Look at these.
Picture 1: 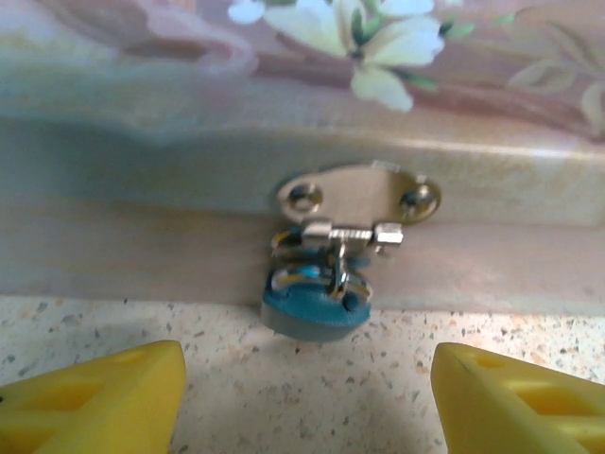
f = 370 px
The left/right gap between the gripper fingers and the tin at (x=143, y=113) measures 20 mm left.
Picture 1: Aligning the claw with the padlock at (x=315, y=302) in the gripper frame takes 2 mm right and 21 mm up.
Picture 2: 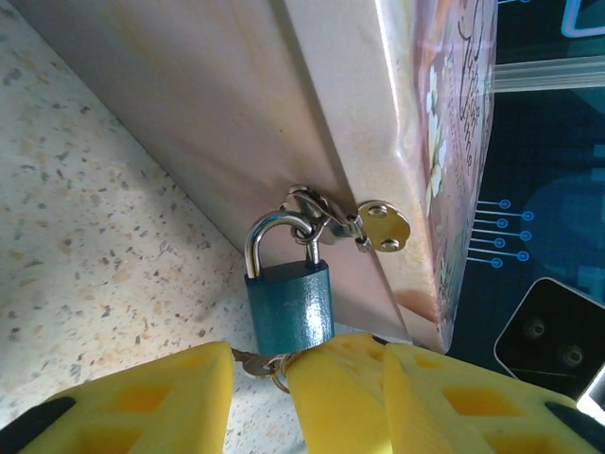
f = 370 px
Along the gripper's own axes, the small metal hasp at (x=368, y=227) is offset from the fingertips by 16 mm right, 28 mm up and 19 mm forward.
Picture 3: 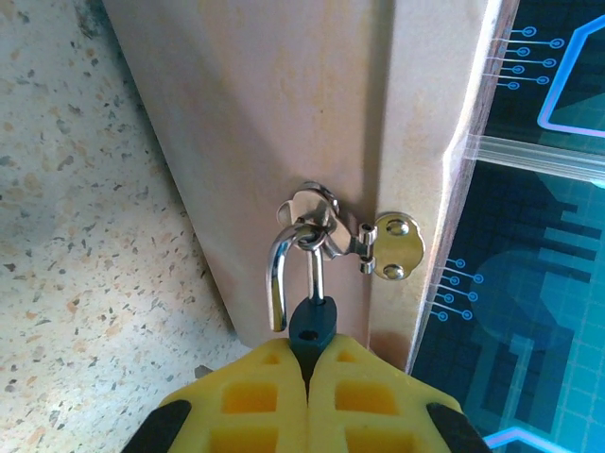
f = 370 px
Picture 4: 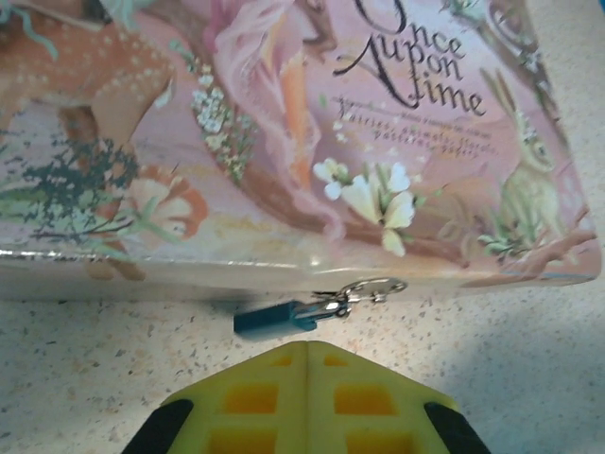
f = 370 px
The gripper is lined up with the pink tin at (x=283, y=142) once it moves 7 mm left and 46 mm up.
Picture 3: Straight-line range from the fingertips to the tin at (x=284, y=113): 60 mm.
